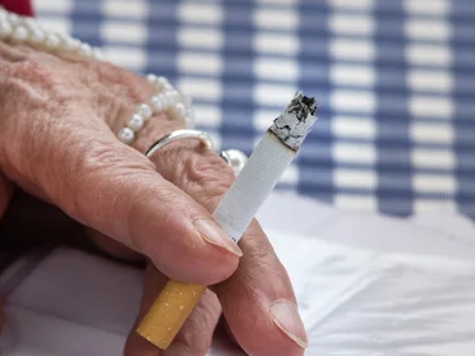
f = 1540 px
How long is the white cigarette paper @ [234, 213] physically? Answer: 72 mm
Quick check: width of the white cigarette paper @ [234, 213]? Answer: 8 mm
